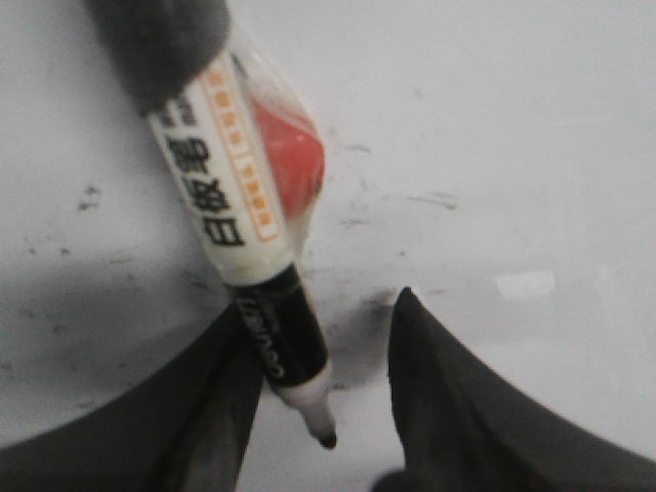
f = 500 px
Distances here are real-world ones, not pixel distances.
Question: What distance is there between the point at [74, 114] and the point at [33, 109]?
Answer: About 0.8 cm.

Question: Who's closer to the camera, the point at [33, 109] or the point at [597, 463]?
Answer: The point at [597, 463].

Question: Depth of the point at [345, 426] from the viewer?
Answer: About 15.1 cm.

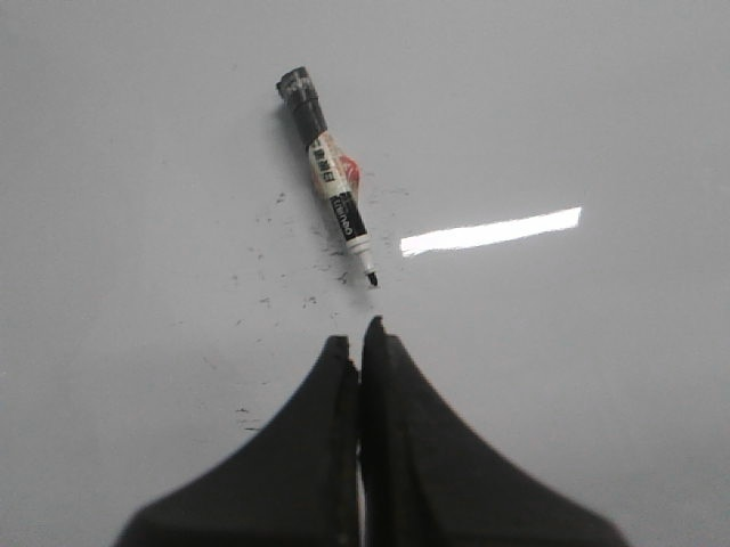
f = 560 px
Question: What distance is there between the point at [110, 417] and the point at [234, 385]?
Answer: About 7.8 cm.

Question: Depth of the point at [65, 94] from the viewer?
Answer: About 35.6 cm.

